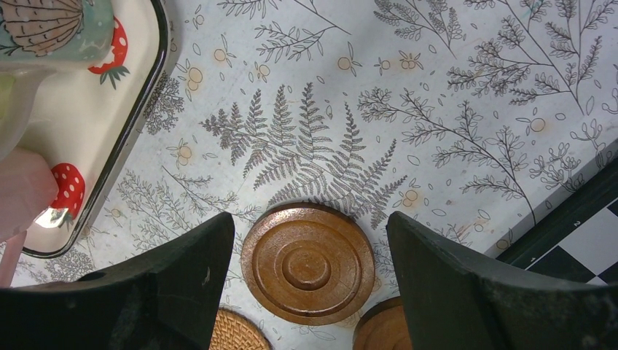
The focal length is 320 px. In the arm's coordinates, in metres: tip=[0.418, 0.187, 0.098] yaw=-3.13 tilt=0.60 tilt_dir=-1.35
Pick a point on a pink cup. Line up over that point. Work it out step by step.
Pink cup: pixel (22, 189)
Going straight down, the gripper lands at: (329, 168)
Offset right in the image: about -0.229 m
Offset up in the image: about -0.012 m
Image right, in the arm's axes = (cos(yaw), sin(yaw)) = (cos(-3.13), sin(-3.13)) = (-1.000, -0.012)
Image up, in the arm's axes = (-sin(yaw), cos(yaw)) = (0.012, -1.000)
Move = offset right * image right + offset up * image up = -0.229 * (-1.000, -0.012) + (-0.012) * (0.012, -1.000) = (0.229, 0.015) m
Goal = tip + move = (0.418, 0.187) + (0.229, 0.015) = (0.647, 0.202) m
Length of the move = sqrt(0.229^2 + 0.015^2) = 0.229 m
Lined up already (within 0.02 m)? 0.229 >= 0.02, so no
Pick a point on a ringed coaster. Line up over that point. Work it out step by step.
Ringed coaster: pixel (307, 263)
Going straight down, the gripper lands at: (329, 168)
Offset right in the image: about -0.017 m
Offset up in the image: about -0.080 m
Image right, in the arm's axes = (cos(yaw), sin(yaw)) = (cos(-3.13), sin(-3.13)) = (-1.000, -0.012)
Image up, in the arm's axes = (-sin(yaw), cos(yaw)) = (0.012, -1.000)
Move = offset right * image right + offset up * image up = -0.017 * (-1.000, -0.012) + (-0.080) * (0.012, -1.000) = (0.016, 0.080) m
Goal = tip + move = (0.418, 0.187) + (0.016, 0.080) = (0.434, 0.267) m
Length of the move = sqrt(0.016^2 + 0.080^2) = 0.082 m
Lined up already (within 0.02 m)? 0.082 >= 0.02, so no
